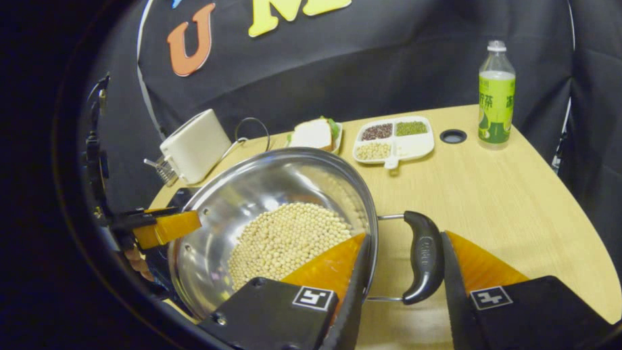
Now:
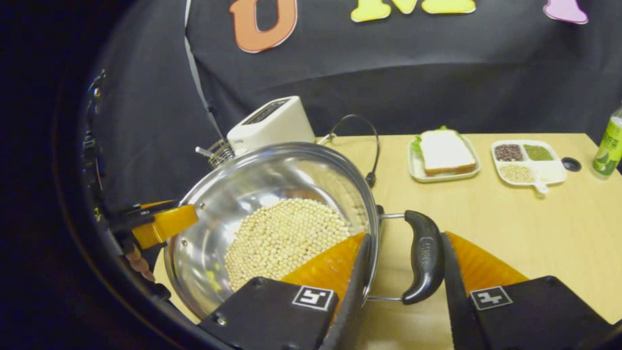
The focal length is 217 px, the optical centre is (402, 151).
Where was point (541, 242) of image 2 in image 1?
hidden
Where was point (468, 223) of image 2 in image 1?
hidden
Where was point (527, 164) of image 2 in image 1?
[390, 140]
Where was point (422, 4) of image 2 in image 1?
[303, 9]
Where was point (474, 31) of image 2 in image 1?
[353, 22]
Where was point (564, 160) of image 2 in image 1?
[446, 132]
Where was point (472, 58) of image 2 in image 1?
[352, 48]
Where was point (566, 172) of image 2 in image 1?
[438, 145]
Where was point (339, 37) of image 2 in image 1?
[243, 52]
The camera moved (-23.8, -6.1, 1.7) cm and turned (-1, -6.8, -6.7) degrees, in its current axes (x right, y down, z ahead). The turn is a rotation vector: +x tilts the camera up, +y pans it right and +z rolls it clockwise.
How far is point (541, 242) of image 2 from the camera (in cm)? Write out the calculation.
Same point in image 1: hidden, so can't triangulate
Depth: about 26.4 cm
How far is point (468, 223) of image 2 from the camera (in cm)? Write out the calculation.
Same point in image 1: hidden, so can't triangulate
Depth: about 32.7 cm
